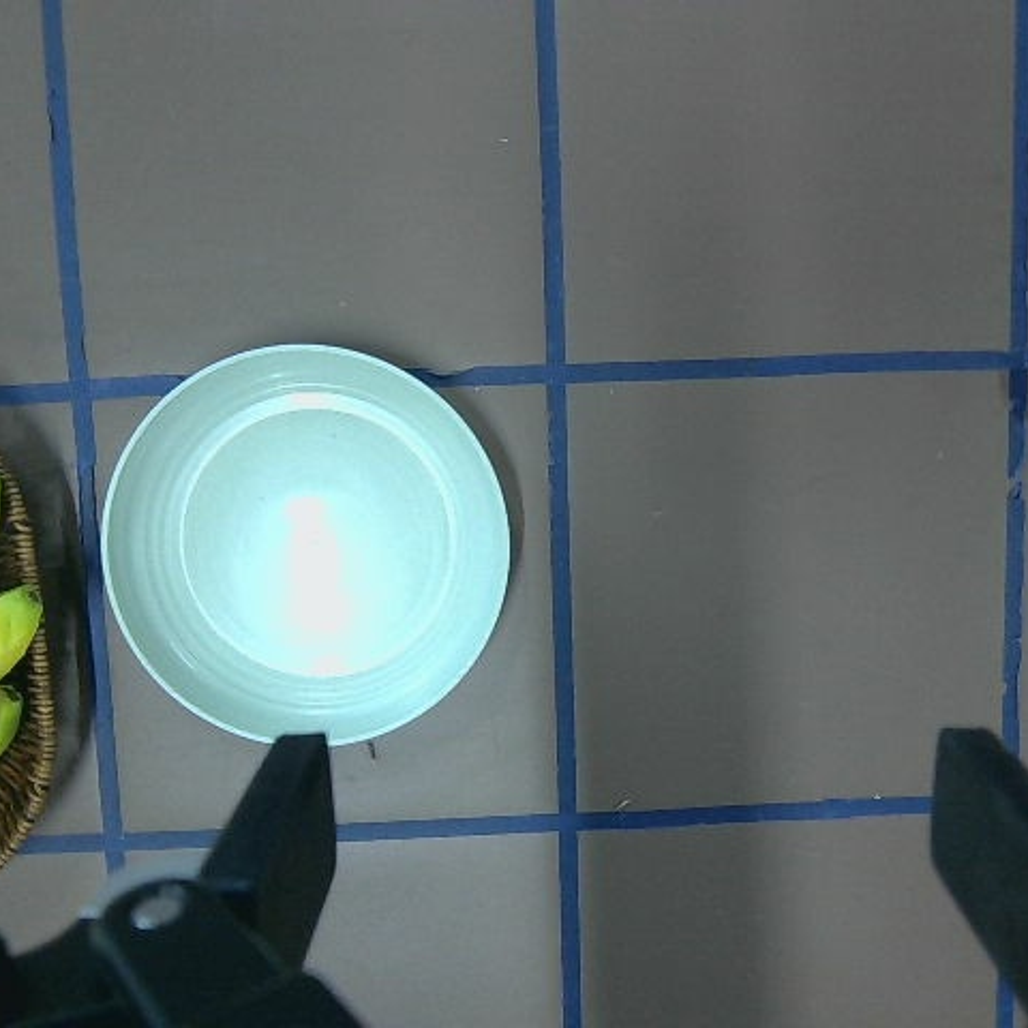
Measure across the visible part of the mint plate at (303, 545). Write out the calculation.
Actual size ≈ 19.6 cm
Opposite edges: (103, 545), (508, 545)
Size in pixels = 508 - 103 = 405 px
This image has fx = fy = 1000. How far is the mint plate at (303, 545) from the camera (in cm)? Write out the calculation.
Distance from the camera = focal length * actual size / size in pixels = 1000 * 19.6 / 405 = 48.4 cm
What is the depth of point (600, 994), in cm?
54.4
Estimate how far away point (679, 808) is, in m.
0.535
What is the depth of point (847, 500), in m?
0.521
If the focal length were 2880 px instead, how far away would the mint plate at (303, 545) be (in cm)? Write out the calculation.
Distance from the camera = focal length * actual size / size in pixels = 2880 * 19.6 / 405 = 139.4 cm
